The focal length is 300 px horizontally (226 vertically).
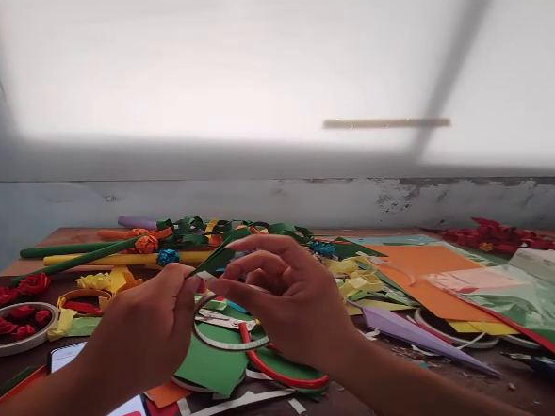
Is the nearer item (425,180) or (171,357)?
(171,357)

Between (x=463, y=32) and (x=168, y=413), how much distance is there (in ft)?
3.115

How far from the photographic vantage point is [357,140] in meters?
0.775

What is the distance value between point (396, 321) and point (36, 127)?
31.42 inches

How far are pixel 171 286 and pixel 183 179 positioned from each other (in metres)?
0.551

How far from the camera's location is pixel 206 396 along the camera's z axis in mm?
241

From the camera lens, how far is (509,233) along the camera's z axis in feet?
2.573

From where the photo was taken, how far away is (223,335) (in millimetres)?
319

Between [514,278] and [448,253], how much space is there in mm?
110

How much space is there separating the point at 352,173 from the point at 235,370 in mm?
682

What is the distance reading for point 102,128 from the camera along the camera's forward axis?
600 mm

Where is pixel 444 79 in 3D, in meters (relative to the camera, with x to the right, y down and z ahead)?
(0.340, -0.359, 0.757)

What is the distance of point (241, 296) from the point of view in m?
0.215

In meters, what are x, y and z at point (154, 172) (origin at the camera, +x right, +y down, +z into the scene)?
(-0.290, -0.113, 0.666)

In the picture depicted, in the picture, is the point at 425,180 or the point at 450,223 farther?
the point at 450,223

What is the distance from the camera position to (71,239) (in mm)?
558

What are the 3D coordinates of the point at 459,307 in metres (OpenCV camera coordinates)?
(0.240, 0.182, 0.452)

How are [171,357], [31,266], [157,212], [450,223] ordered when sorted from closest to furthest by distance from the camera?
[171,357] → [31,266] → [157,212] → [450,223]

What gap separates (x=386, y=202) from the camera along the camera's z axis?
0.898 meters

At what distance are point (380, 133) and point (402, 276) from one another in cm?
45.5

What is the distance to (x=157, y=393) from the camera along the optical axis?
23.0 centimetres

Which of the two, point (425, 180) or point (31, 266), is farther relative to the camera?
point (425, 180)

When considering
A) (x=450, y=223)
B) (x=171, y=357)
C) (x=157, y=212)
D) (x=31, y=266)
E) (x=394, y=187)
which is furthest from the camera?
(x=450, y=223)
